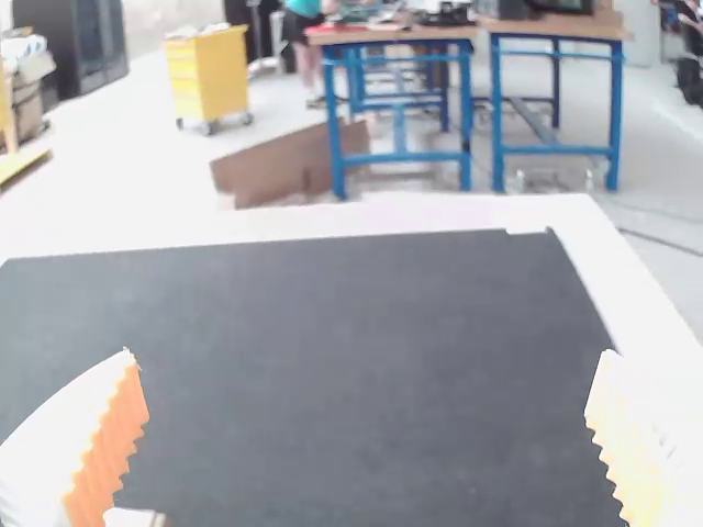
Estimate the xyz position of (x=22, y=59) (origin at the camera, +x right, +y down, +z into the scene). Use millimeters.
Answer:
(-4099, -2641, 5762)

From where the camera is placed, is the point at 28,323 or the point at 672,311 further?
the point at 28,323

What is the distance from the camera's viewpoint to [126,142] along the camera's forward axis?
17.092 ft

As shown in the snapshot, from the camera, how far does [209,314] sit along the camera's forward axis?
2.558 feet

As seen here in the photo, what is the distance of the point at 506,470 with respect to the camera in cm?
49.5

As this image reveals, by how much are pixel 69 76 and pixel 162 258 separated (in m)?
7.009

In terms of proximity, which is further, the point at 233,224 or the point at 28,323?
the point at 233,224

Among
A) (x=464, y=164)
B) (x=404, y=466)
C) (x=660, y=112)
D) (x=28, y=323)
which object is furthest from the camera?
(x=660, y=112)

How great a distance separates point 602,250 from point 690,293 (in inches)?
66.54

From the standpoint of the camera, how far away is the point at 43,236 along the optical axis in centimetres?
112.5

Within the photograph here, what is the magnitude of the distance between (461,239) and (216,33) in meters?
4.560

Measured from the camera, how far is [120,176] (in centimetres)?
433.2

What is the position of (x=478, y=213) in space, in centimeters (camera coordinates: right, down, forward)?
(20.5, -10.9, 103.0)

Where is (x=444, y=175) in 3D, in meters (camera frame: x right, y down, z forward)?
(0.489, -0.589, 3.453)

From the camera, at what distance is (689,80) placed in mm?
5355

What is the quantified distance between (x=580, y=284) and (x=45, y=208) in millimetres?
4181

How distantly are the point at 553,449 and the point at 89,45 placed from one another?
7.665 metres

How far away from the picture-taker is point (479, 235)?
0.943 meters

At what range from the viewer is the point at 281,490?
0.496 metres

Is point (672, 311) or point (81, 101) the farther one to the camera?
point (81, 101)

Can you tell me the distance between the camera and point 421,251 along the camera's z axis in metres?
0.905

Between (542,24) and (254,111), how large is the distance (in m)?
3.689

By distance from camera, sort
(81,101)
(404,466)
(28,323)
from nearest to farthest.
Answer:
1. (404,466)
2. (28,323)
3. (81,101)
